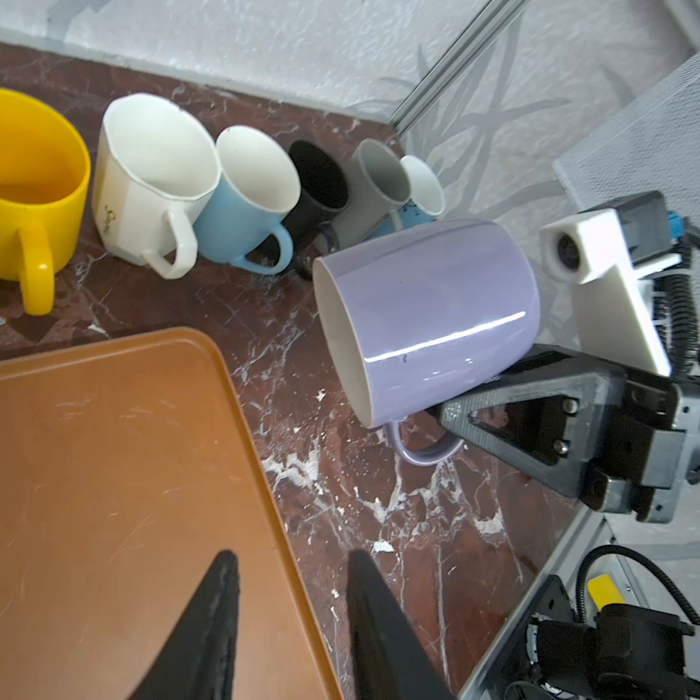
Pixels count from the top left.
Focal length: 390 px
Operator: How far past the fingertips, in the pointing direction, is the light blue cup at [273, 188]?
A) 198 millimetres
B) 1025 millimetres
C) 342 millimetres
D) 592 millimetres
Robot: C
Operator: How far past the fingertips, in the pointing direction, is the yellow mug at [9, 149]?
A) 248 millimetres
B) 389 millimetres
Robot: A
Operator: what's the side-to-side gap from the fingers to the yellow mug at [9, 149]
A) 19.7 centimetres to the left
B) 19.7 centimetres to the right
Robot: A
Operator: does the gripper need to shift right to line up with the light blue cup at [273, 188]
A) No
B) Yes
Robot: A
